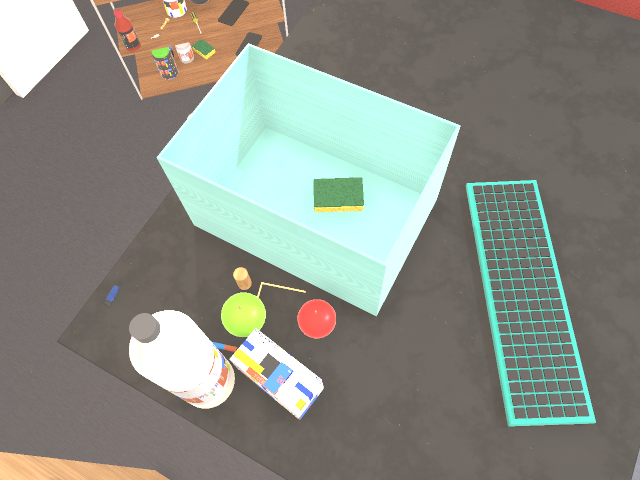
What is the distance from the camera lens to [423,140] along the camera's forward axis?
33.59 inches

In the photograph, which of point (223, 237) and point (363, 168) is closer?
point (223, 237)

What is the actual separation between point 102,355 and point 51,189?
1.49 metres

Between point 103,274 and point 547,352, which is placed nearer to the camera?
point 547,352

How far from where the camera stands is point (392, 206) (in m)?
0.98

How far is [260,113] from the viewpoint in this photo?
3.350ft

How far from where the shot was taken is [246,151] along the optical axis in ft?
3.40

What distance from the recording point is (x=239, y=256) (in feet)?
3.11

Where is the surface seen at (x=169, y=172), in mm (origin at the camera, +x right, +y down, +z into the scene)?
(-233, -105, 808)

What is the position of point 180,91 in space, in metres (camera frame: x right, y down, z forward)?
(-0.620, -0.660, 2.315)

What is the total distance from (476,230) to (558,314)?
0.20m

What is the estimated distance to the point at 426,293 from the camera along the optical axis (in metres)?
0.90

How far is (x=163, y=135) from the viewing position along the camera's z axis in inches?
87.10

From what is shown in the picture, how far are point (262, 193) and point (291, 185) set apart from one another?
58 mm

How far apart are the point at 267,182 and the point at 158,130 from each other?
1.39m

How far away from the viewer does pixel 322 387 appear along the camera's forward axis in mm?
822

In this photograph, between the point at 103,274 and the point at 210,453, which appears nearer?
the point at 210,453
